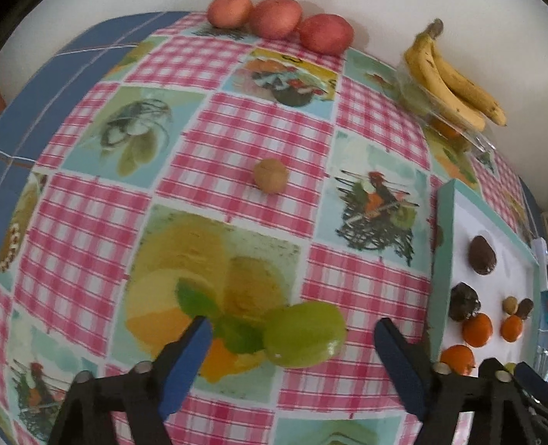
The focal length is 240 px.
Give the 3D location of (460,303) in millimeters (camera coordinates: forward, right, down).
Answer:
(147, 158, 64)

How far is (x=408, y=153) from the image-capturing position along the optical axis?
22.8 cm

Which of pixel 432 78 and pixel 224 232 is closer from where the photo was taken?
pixel 224 232

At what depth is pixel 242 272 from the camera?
0.506 ft

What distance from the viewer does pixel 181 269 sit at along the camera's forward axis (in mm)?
147

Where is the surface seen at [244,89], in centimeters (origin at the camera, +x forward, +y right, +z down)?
(21.5, -3.1, -13.6)

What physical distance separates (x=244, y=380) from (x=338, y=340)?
0.07 m

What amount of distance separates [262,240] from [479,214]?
266 mm

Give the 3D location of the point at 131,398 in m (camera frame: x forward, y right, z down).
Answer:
(0.046, -0.044, 0.049)

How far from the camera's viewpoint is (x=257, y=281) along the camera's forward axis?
15.4 centimetres

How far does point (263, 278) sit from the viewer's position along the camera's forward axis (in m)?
0.16

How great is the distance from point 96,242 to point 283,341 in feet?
0.48

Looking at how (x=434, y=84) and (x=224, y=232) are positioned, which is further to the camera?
(x=434, y=84)

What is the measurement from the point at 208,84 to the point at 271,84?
65 millimetres

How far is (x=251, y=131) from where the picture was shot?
0.649ft

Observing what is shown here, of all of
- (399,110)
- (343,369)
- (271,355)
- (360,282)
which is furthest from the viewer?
(399,110)

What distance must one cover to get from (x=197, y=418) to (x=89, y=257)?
13.5 cm

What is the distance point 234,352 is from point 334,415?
0.09 m

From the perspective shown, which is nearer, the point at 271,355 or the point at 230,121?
the point at 271,355

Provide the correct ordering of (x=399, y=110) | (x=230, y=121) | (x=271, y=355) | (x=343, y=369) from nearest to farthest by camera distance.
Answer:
(x=271, y=355) → (x=343, y=369) → (x=230, y=121) → (x=399, y=110)

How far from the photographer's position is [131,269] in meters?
0.14

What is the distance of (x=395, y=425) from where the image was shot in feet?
0.41

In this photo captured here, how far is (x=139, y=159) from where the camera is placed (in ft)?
0.56
